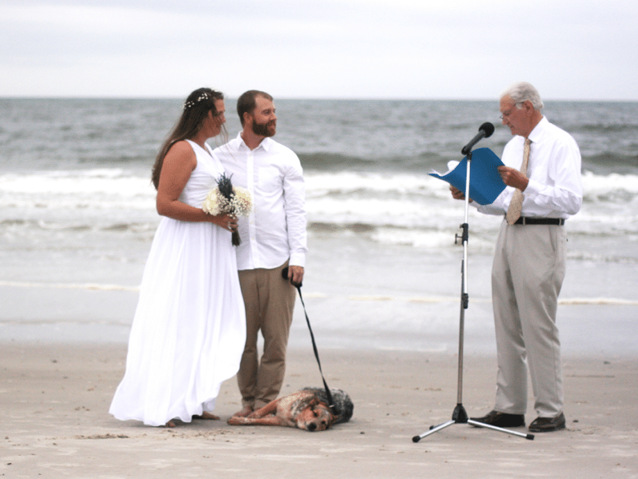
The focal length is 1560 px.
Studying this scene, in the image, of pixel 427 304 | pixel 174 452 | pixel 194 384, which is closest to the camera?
pixel 174 452

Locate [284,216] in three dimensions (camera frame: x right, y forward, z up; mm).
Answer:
(-198, 9048, 133)

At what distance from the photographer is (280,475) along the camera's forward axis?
6489 mm

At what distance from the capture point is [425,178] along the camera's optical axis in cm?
4258

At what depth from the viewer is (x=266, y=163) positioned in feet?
29.4

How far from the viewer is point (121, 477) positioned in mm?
6274

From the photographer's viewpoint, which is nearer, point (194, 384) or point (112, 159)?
point (194, 384)

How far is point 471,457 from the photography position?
726cm

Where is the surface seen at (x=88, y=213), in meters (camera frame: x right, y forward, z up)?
(-4.80, 32.44, 0.53)

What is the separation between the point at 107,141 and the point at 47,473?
5299 centimetres

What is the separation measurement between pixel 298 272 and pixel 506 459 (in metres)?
2.15

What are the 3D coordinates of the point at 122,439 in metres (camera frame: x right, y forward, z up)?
(-0.97, 7.70, -0.99)

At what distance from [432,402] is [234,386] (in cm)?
176

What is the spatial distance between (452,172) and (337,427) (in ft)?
5.42

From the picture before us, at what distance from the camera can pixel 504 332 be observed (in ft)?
28.2

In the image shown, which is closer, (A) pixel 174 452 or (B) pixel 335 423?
(A) pixel 174 452

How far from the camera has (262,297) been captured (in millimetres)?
9002

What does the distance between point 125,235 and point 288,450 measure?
784 inches

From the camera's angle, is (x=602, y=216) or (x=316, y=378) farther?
(x=602, y=216)

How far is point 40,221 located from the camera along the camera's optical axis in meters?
30.1

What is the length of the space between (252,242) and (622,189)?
103 feet

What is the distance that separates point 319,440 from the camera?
802 cm

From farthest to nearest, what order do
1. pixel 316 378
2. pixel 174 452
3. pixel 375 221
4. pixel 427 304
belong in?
pixel 375 221 > pixel 427 304 > pixel 316 378 > pixel 174 452
